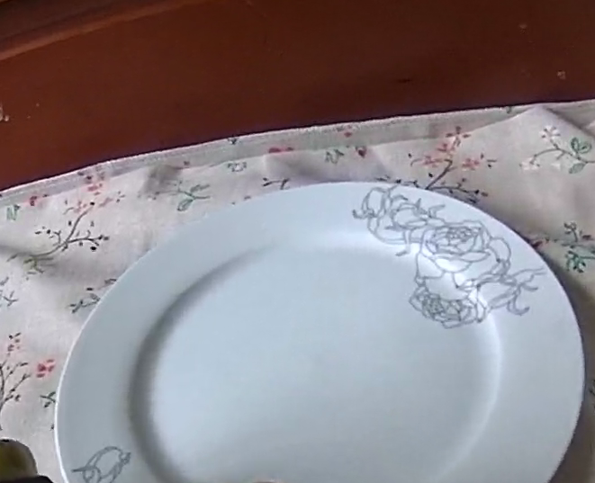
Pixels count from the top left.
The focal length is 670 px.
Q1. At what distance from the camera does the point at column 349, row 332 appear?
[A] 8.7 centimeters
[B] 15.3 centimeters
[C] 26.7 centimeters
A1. [C] 26.7 centimeters

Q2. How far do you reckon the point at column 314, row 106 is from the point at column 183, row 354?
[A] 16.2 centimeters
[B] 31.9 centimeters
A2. [A] 16.2 centimeters

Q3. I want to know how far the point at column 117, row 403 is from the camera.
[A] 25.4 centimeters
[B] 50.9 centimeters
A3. [A] 25.4 centimeters

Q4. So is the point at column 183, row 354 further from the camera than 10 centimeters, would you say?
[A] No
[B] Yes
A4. [B] Yes

